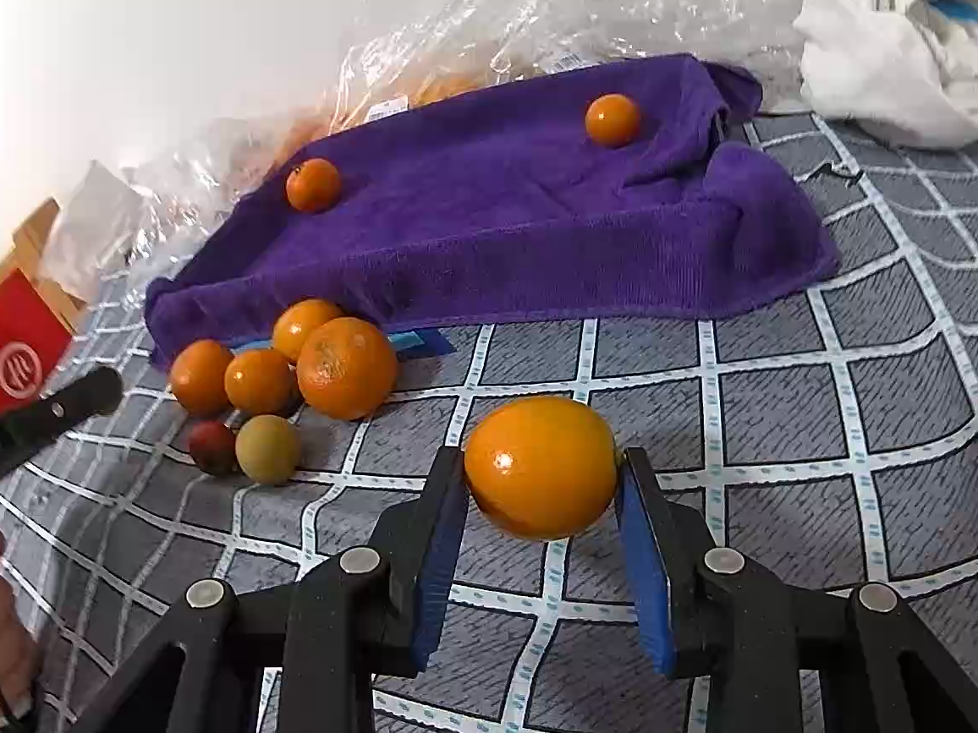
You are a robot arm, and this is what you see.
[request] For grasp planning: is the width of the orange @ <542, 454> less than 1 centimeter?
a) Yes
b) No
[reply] b)
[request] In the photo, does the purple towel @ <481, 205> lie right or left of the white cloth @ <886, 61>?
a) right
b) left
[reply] b)
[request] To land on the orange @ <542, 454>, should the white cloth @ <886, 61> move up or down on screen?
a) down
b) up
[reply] a)
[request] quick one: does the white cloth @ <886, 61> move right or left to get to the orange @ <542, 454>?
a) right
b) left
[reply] b)
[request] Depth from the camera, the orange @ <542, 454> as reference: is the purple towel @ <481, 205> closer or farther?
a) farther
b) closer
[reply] a)
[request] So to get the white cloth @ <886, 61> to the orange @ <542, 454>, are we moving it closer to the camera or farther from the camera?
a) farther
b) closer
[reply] b)
